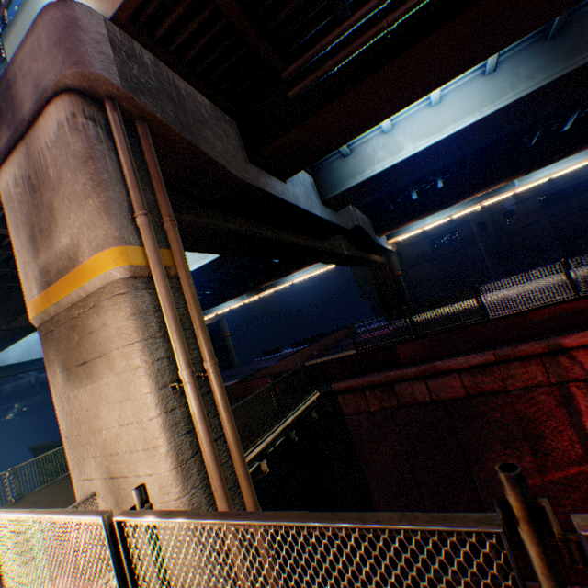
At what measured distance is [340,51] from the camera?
22.6 feet

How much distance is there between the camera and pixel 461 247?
38.6 metres

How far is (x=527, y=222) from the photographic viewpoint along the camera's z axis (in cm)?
3531

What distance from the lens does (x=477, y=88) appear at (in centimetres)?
1020

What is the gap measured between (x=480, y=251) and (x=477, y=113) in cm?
3253

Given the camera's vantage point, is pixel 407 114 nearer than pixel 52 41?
No

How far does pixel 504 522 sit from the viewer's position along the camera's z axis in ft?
3.43

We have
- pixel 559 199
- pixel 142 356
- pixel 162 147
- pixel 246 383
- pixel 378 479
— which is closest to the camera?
pixel 142 356

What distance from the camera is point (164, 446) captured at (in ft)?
14.3

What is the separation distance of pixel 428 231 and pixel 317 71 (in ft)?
125

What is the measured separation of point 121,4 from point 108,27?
44 centimetres

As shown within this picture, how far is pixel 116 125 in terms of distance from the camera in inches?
198

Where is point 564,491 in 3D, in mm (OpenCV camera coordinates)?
(8599, 6292, 9344)

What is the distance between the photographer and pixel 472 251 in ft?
125

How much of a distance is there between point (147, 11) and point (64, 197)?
400cm

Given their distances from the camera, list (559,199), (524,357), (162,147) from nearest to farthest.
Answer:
1. (162,147)
2. (524,357)
3. (559,199)

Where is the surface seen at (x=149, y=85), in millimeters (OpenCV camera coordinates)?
(-2763, -3973, 5613)

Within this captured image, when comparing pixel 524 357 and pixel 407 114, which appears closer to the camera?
pixel 524 357

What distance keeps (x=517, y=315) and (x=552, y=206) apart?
3516 centimetres

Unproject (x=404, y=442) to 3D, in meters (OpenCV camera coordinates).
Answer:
(4.33, 5.81, 11.51)

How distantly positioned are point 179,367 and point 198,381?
651 millimetres

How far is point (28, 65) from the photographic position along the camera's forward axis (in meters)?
5.09

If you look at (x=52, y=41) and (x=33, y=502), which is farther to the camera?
(x=33, y=502)
